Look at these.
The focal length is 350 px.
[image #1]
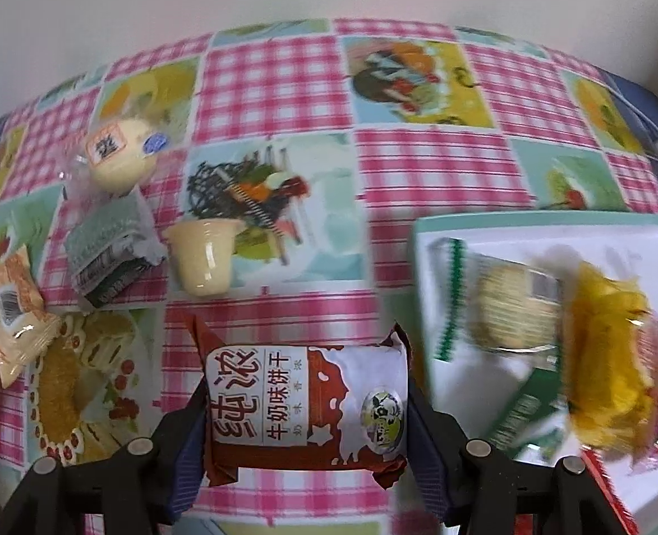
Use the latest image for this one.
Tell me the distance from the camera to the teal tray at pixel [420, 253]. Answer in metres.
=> 0.168 m
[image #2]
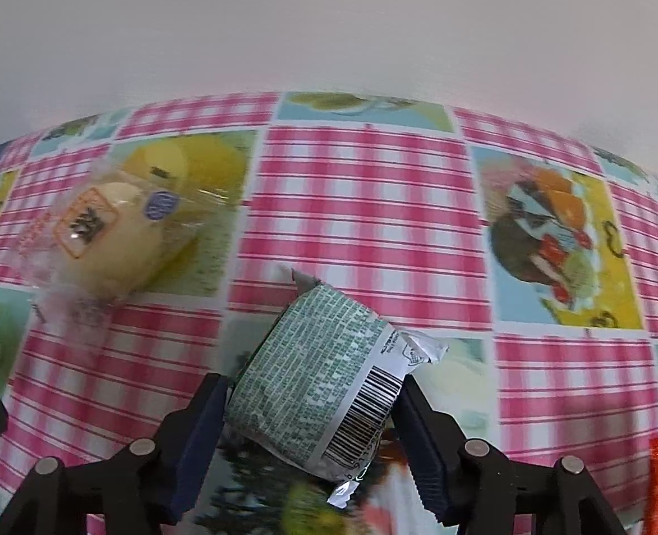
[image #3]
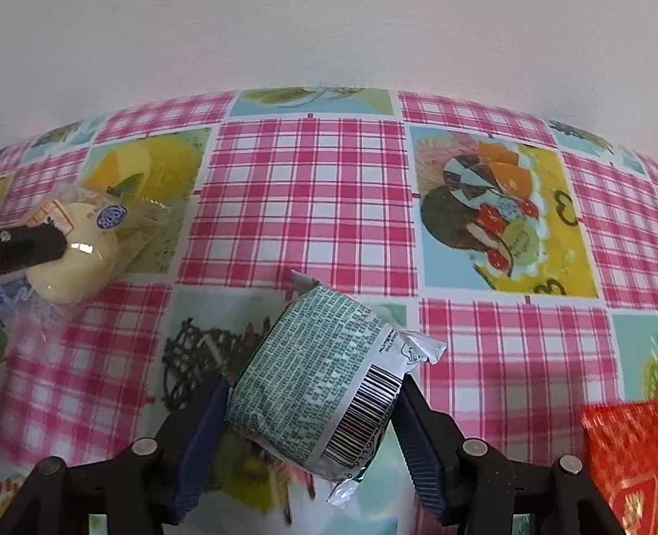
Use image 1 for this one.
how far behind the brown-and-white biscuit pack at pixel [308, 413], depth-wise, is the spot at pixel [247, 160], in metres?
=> 0.140 m
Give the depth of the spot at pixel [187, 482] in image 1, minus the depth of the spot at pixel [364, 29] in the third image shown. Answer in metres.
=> -0.136 m
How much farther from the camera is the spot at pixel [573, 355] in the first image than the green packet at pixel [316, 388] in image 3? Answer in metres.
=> 0.055 m
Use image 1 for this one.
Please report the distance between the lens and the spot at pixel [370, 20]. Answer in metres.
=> 0.291 m
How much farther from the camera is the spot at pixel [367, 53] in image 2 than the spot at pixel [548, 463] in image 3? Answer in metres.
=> 0.087 m
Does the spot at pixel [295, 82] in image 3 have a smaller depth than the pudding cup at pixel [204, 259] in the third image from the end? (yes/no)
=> no
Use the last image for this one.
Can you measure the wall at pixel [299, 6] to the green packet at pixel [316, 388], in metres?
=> 0.239 m
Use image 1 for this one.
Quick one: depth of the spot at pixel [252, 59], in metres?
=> 0.271 m
